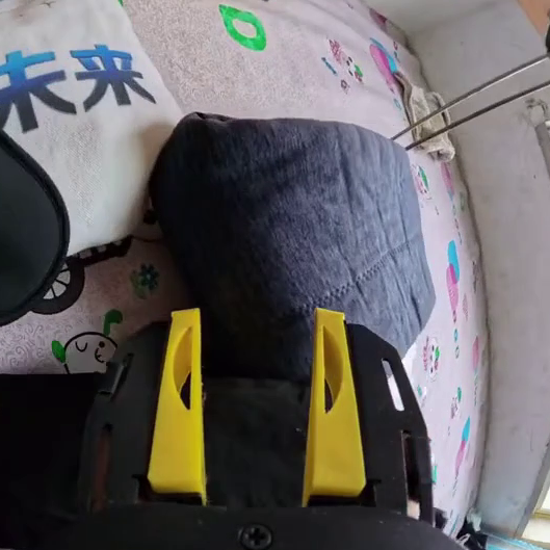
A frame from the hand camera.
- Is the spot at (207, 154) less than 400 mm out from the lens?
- yes
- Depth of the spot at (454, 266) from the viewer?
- Approximately 104.6 cm.
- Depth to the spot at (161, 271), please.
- It's roughly 28.9 cm from the lens.
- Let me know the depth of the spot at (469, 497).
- Close to 138.7 cm.
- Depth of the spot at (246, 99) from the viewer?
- Close to 41.7 cm.
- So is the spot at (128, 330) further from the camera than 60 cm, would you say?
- no
